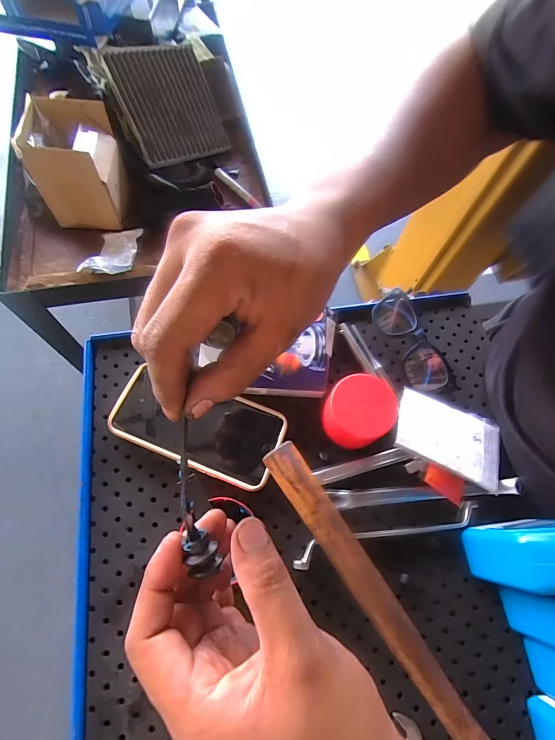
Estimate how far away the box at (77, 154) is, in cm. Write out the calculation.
Edges: (46, 96), (86, 229)
Physical size ≈ 22.9 cm
Size in the image = √((86 − 46)² + (229 − 96)²) = 139 px
Focal length ≈ 360 px
Distance = focal length × physical size / size in the image = 360 × 22.9 / 139 = 59.3 cm
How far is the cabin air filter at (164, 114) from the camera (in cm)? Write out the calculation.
Edges: (141, 46), (188, 162)
Physical size ≈ 22.5 cm
Size in the image = √((188 − 141)² + (162 − 46)²) = 125 px
Distance = focal length × physical size / size in the image = 360 × 22.5 / 125 = 64.8 cm
